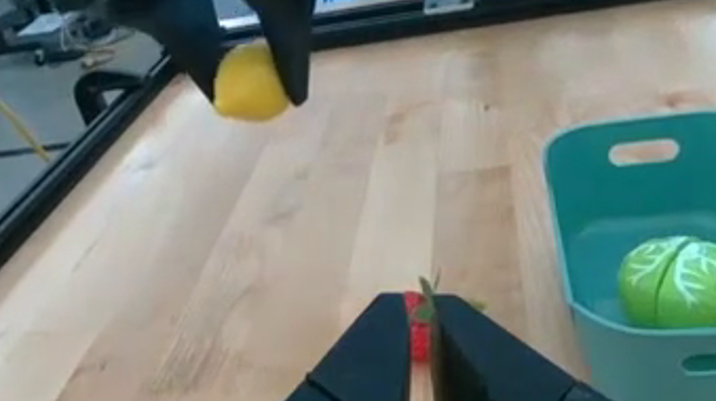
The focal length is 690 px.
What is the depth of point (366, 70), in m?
0.631
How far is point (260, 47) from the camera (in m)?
0.354
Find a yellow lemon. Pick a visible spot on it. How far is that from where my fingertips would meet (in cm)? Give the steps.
Where the fingertips would meet: at (423, 331), depth ≈ 11.0 cm
Yellow lemon: at (250, 98), depth ≈ 35.5 cm
Forward = object depth - fingertip depth = 35.5 - 11.0 = 24.5 cm
Right of the fingertips ≈ -6.7 cm
Down from the fingertips ≈ -7.8 cm
Straight-line distance = √(forward² + right² + down²) = √(24.5² + (-6.7)² + (-7.8)²) = 26.6 cm
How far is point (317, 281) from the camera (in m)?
0.379
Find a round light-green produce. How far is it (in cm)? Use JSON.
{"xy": [685, 285], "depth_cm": 26.2}
